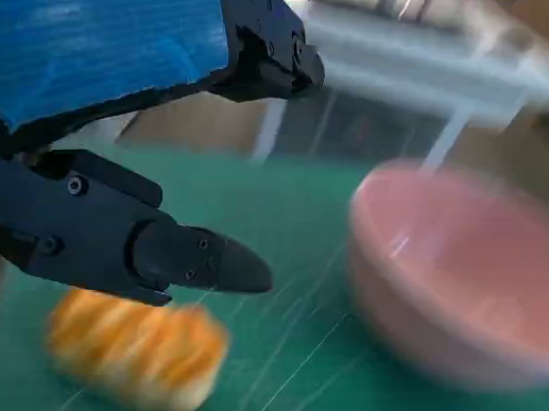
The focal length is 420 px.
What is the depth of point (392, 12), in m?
0.97
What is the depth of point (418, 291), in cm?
25.5
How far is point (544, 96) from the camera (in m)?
0.87
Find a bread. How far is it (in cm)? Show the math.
Position in the image: (156, 357)
Edges: (48, 342), (220, 365)
Apparent size = √((220 − 48)² + (365 − 342)²) = 174 px
Actual size ≈ 10.6 cm
Depth = focal length × actual size ÷ apparent size = 420 × 10.6 ÷ 174 = 25.6 cm
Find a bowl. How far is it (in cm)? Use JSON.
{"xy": [465, 270], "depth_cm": 37.8}
